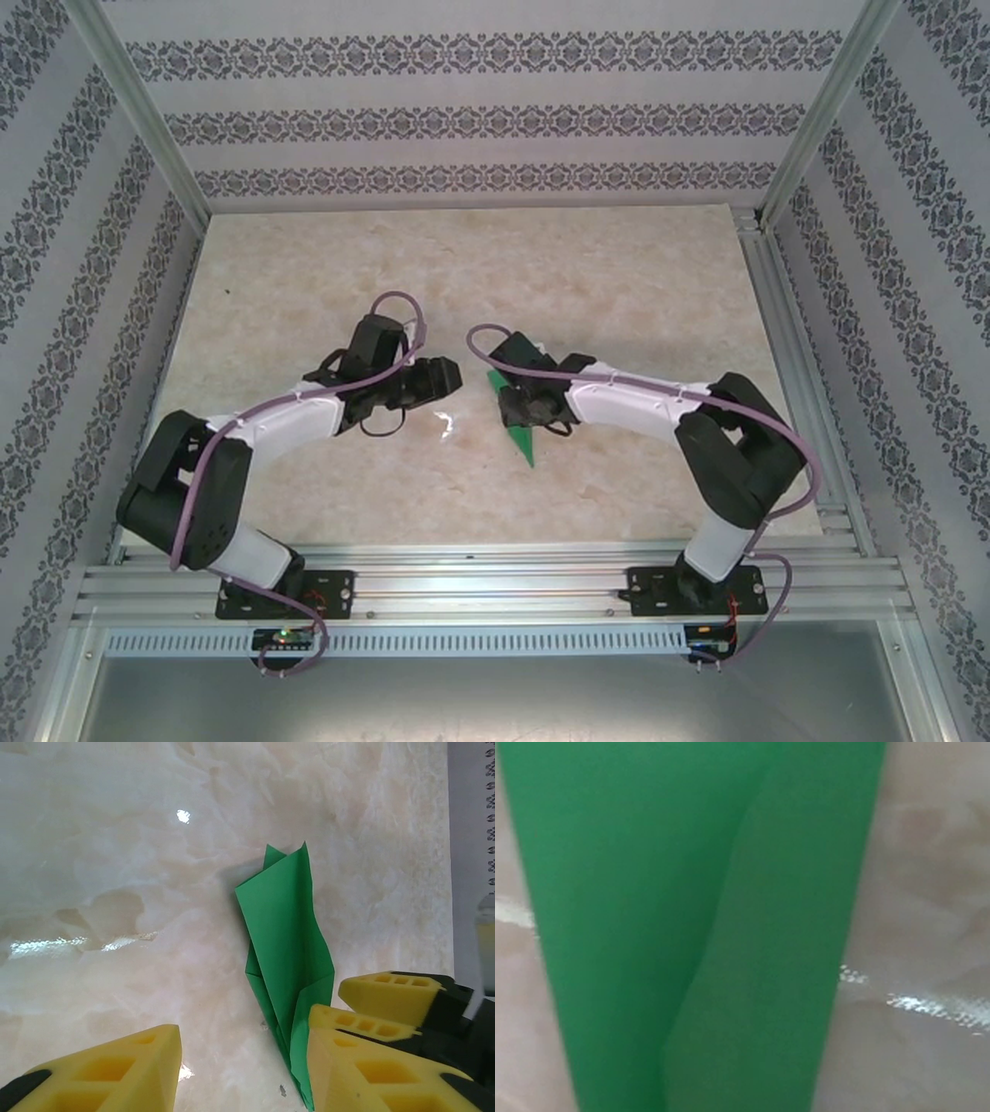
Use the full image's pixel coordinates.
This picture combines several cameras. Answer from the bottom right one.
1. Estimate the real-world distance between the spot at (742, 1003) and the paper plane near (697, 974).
1.1cm.
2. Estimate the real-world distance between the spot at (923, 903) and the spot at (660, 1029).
5.9cm.
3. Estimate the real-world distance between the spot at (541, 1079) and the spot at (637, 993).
2.8cm.
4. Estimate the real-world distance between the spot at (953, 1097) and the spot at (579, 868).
9.0cm.
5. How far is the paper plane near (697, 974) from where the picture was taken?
11.8cm.
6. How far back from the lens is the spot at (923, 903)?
12.2cm.
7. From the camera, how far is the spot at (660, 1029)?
12.0cm.
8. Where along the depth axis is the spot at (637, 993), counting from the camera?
12.1cm.
